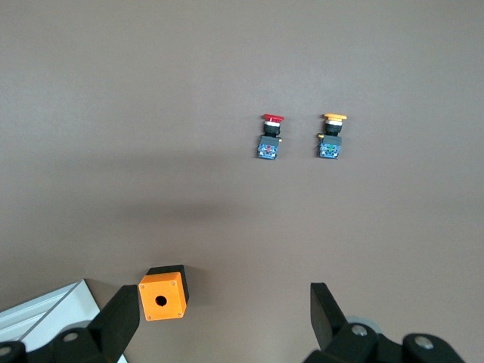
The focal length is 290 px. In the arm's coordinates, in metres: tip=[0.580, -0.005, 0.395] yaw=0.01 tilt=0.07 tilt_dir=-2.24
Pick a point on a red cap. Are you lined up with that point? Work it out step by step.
Red cap: at (271, 117)
Going straight down, the gripper lands at: (245, 178)
Gap right in the picture ≈ 0.047 m
Gap up in the picture ≈ 0.112 m
Picture right, in the arm's axes = (cos(yaw), sin(yaw)) = (cos(0.01), sin(0.01)) = (1.000, 0.010)
Picture up, in the arm's axes = (-sin(yaw), cos(yaw)) = (-0.010, 1.000)
Move = gap right × picture right + gap up × picture up = 0.047 × (1.000, 0.010) + 0.112 × (-0.010, 1.000) = (0.046, 0.112) m
Goal = tip + move = (0.580, -0.005) + (0.046, 0.112) = (0.626, 0.107) m
Length of the move = √(0.046² + 0.112²) = 0.121 m
Lined up (within 0.02 m)? 0.121 ≥ 0.02, so no
